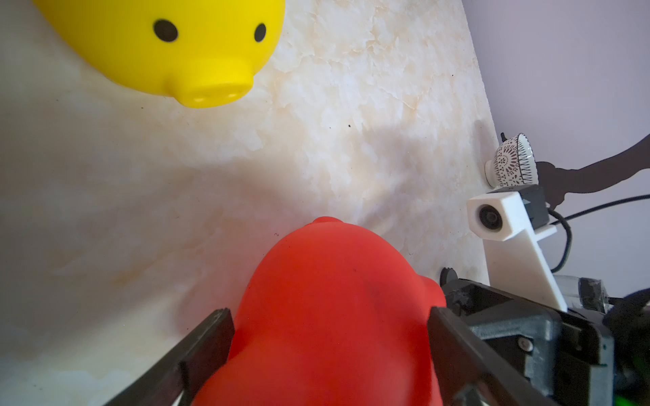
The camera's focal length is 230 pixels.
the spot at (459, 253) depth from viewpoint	0.333 m
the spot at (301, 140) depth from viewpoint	0.195 m
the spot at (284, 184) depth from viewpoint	0.180 m
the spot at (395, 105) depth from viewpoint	0.287 m
